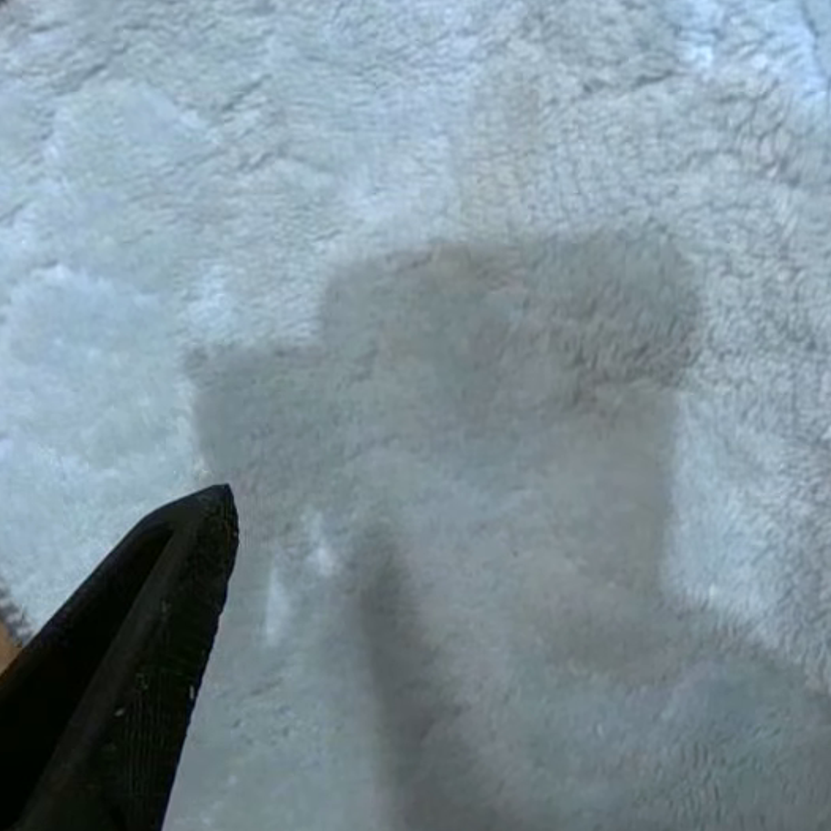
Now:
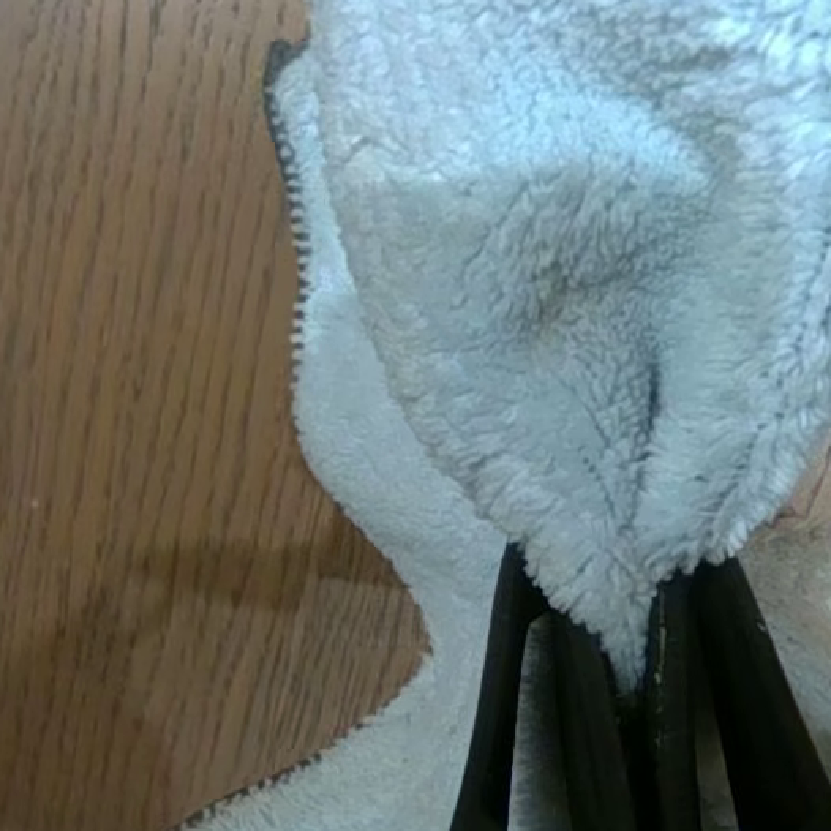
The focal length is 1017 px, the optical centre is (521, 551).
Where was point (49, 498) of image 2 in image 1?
out of view
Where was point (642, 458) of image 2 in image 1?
moved
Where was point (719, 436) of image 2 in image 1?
moved
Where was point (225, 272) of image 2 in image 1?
out of view
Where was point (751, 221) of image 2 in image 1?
moved
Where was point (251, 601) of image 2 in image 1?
out of view
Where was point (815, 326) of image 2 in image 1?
moved
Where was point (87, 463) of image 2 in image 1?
out of view
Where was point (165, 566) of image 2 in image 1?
out of view
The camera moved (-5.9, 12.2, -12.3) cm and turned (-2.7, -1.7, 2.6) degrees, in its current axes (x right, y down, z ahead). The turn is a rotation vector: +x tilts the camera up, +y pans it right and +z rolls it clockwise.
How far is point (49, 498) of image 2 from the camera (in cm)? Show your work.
Match in image 1: out of view, so can't triangulate
Estimated depth ≈ 33.6 cm
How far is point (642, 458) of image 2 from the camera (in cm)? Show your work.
Match in image 1: it moved, so can't triangulate
Estimated depth ≈ 11.2 cm
